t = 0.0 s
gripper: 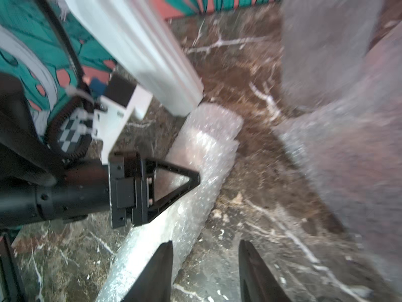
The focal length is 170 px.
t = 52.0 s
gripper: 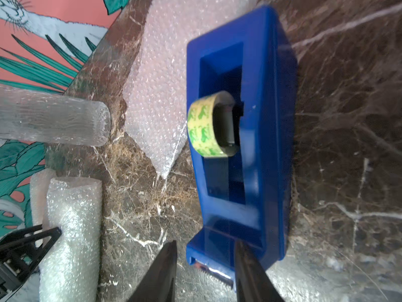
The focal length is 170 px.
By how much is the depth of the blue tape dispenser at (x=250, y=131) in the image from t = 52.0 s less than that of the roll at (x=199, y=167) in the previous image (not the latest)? 4.8 inches
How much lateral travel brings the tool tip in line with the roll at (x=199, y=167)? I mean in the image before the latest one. left: 0.2 inches
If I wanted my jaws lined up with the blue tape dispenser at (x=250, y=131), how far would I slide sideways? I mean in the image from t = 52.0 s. right: 1.0 inches
